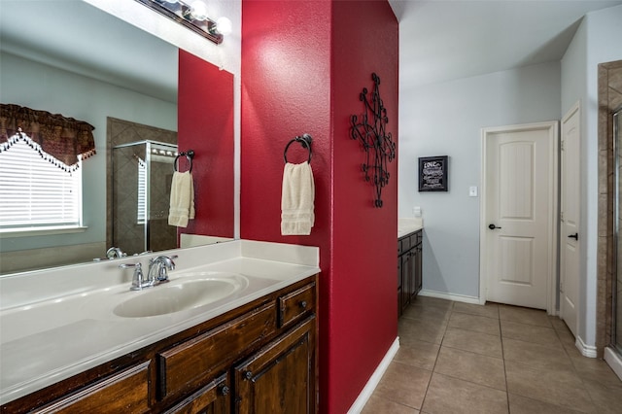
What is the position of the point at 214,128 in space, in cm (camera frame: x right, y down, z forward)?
(-55, -45, 170)

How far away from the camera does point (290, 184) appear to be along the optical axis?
144cm

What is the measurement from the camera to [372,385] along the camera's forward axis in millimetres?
1922

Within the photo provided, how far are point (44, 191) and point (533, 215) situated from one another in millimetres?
4035

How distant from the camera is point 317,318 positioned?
1440 millimetres

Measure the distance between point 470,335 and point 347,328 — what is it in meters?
1.71

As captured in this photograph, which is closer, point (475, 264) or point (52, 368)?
point (52, 368)

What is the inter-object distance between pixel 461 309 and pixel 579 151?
189cm

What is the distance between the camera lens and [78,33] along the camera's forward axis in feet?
3.69

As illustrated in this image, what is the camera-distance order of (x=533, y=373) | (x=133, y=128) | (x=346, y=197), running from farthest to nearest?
1. (x=533, y=373)
2. (x=346, y=197)
3. (x=133, y=128)

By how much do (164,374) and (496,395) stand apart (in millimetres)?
2052

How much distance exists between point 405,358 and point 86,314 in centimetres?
217

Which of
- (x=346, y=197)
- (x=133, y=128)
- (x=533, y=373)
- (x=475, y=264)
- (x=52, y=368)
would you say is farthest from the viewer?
(x=475, y=264)

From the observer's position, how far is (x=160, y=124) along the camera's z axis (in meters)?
1.45

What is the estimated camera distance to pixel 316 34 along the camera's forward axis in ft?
4.91

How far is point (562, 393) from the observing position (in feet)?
6.22

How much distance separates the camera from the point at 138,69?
133 centimetres

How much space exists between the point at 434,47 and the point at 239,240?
102 inches

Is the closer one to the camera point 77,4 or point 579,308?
point 77,4

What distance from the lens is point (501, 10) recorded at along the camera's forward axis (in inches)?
90.5

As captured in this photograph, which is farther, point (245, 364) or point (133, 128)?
point (133, 128)

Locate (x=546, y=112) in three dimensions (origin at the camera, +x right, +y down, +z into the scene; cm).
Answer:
(246, -99, 311)

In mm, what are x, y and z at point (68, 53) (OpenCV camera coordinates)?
(-889, -561, 1092)
